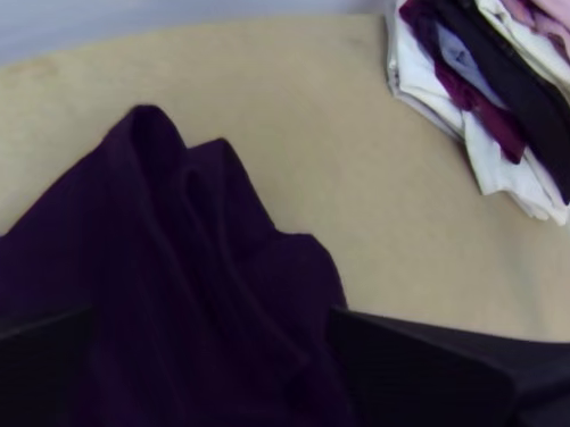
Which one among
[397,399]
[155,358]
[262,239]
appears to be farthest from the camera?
[262,239]

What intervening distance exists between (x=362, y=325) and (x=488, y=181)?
0.350 meters

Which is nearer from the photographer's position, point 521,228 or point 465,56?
point 465,56

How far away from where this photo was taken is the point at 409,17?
350 millimetres

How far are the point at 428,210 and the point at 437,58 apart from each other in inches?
5.72

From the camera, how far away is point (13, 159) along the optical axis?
18.4 cm

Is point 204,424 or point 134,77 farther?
point 134,77

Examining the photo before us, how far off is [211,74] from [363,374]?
0.242 meters

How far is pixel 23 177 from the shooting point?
0.603ft

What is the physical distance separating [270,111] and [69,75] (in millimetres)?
146

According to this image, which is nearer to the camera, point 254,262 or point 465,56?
point 254,262

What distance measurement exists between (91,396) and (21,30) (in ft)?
0.974

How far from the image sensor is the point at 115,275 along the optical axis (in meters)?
0.181

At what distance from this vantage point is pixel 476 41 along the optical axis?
0.981 feet

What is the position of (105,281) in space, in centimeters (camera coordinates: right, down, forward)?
(-8.8, 3.4, 17.7)

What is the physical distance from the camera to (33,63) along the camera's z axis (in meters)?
0.209

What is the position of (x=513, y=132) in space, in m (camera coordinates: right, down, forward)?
(0.249, -0.085, 0.364)

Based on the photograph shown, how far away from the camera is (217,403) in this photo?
0.192 metres

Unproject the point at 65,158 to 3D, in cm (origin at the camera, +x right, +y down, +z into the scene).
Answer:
(-12.6, -3.3, 20.0)

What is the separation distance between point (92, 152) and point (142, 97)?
0.056 m

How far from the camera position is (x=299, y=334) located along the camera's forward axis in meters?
0.199

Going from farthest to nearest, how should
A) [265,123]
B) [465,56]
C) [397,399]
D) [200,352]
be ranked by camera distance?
[465,56], [265,123], [200,352], [397,399]

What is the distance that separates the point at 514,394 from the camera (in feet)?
0.154
